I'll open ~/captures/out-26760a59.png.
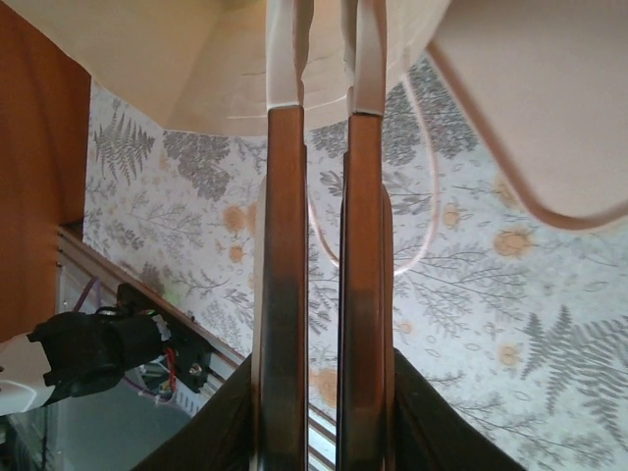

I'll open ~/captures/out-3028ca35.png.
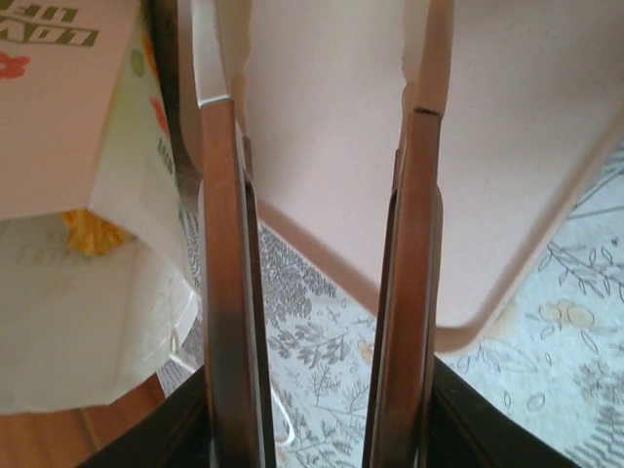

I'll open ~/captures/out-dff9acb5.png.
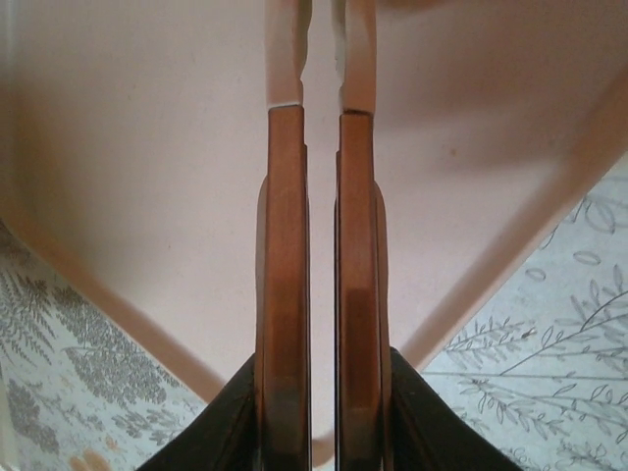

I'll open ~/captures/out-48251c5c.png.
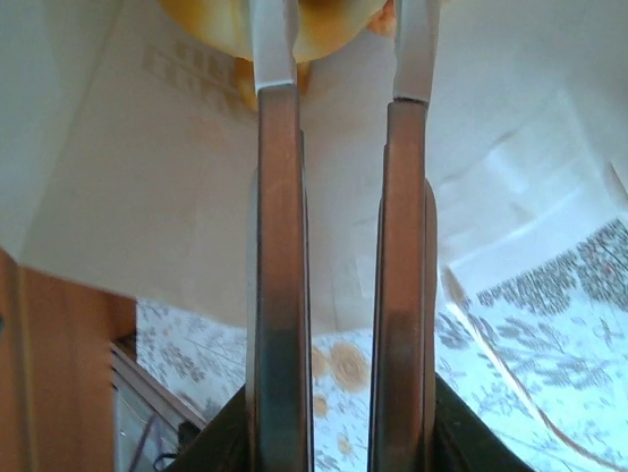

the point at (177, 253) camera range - 17.8 centimetres
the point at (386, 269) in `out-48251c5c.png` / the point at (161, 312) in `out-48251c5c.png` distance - 53.7 centimetres
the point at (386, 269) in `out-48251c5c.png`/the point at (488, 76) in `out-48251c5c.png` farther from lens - the point at (488, 76) in `out-48251c5c.png`
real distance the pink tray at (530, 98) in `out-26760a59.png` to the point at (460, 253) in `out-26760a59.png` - 11.2 centimetres
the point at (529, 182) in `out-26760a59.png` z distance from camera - 24.9 centimetres
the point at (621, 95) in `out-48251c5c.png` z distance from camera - 19.1 centimetres
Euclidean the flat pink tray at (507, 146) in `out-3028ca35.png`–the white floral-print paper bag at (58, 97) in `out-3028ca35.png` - 20.6 centimetres
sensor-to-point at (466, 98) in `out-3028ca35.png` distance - 15.1 centimetres
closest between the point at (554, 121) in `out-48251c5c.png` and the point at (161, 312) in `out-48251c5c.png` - the point at (554, 121) in `out-48251c5c.png`
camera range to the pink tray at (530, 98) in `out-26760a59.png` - 24.4 centimetres
